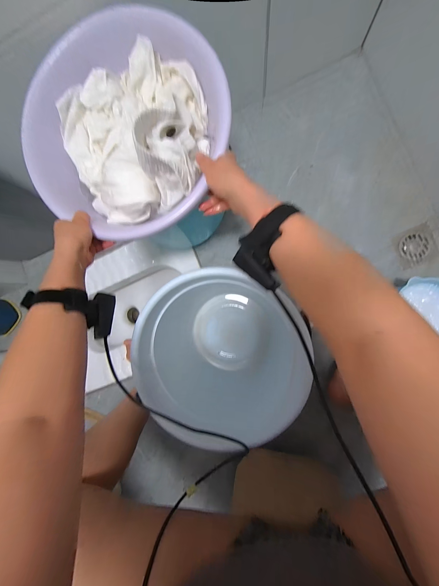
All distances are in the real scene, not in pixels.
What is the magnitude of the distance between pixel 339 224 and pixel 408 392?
1.859ft

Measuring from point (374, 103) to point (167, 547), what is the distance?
1.072m

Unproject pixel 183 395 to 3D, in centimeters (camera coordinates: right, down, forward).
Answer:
(-8.9, 24.9, 53.6)

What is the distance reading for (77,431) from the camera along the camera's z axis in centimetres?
22.8

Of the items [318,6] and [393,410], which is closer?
[393,410]

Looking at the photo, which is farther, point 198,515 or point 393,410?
point 198,515

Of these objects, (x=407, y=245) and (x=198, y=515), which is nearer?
(x=198, y=515)

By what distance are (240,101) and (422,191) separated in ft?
1.851

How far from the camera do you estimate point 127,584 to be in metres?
0.291

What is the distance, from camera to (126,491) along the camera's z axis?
0.726 metres

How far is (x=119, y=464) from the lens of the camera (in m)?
0.407

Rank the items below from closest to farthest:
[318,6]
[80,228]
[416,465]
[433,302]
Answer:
1. [416,465]
2. [80,228]
3. [433,302]
4. [318,6]

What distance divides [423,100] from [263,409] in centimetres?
83.0

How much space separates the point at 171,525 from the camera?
0.341m

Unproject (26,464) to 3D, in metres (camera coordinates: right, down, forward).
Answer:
(-0.161, 0.143, 0.183)

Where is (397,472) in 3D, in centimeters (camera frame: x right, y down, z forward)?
(11.7, 11.9, 14.5)

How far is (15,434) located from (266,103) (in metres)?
0.878

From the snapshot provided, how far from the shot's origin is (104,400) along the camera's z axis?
74.3 centimetres

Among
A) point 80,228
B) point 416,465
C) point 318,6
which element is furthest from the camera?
point 318,6

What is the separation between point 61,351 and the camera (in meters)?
0.250

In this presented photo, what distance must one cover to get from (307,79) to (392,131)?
0.289m

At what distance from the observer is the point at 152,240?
68.1 cm
